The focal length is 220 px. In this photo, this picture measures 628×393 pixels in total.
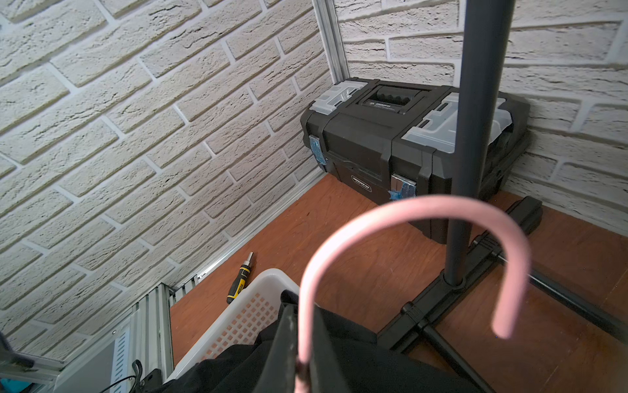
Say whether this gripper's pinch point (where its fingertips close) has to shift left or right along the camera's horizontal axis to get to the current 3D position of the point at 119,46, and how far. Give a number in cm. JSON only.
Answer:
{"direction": "left", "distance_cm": 32.7}

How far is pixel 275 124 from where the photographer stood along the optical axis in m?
0.612

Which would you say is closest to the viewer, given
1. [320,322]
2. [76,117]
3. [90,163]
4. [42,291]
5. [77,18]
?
[320,322]

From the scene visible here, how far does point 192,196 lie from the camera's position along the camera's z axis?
0.572m

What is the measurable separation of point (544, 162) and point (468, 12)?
1.291 feet

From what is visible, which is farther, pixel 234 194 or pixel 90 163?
pixel 234 194

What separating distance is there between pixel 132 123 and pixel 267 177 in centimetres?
33.3

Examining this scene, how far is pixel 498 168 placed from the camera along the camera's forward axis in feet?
1.107

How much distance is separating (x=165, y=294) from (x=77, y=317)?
19.1 centimetres

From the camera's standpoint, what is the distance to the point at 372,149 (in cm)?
39.5

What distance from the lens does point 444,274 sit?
1.097 feet

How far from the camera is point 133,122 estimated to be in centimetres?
44.6

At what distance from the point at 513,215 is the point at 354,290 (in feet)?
0.932

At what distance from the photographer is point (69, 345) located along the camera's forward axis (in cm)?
56.8

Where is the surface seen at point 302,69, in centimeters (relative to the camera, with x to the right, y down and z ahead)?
(-0.1, -30.7, 59.1)

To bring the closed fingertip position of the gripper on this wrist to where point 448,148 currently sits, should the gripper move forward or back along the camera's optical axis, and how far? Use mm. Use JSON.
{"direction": "forward", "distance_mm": 214}

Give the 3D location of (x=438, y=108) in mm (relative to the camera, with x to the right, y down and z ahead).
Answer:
(228, -132, 370)

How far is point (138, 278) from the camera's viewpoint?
58.8cm

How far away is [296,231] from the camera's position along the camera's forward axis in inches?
22.25

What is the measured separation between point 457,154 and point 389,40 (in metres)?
0.412

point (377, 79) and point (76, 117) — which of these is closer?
point (76, 117)

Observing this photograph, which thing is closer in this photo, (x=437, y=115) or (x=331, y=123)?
(x=437, y=115)

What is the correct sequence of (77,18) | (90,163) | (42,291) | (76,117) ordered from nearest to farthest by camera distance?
(77,18) → (76,117) → (90,163) → (42,291)

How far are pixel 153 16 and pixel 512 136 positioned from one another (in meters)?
0.627

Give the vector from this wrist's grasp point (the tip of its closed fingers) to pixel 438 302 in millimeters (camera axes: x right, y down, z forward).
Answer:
(197, 98, 225)

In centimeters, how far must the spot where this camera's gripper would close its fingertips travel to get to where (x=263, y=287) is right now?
30.5

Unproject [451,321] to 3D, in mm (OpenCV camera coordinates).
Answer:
(221, 178, 326)
